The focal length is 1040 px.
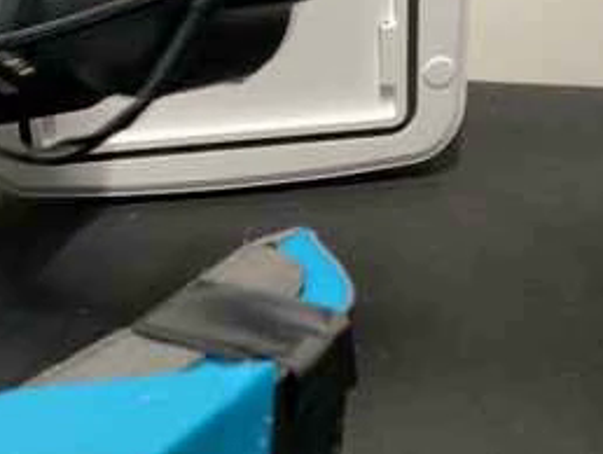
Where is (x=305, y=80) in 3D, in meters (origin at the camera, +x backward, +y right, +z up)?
(-0.550, 0.002, 0.077)

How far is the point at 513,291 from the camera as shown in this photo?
46.7 cm

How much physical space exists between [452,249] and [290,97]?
0.392 ft

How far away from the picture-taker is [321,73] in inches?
21.62

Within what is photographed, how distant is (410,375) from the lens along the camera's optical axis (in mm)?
412

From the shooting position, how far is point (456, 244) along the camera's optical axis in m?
0.50

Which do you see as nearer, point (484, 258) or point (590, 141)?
point (484, 258)

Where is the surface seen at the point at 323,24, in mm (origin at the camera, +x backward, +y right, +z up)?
(-537, 11, 104)

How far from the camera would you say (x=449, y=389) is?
404mm

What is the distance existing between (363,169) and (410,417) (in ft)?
0.67

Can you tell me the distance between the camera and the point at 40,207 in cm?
55.4

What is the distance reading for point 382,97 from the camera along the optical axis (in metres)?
0.56

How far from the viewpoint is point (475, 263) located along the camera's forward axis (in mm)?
488

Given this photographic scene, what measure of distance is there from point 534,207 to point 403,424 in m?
0.19

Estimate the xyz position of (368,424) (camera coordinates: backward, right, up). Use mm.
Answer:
(-384, 22, -69)

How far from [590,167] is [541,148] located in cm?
3.3

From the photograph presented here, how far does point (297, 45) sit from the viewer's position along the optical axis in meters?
0.54

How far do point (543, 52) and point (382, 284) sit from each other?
279 mm

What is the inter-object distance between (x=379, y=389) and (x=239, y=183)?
0.609ft

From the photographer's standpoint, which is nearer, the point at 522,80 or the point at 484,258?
the point at 484,258

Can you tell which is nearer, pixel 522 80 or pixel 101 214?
pixel 101 214
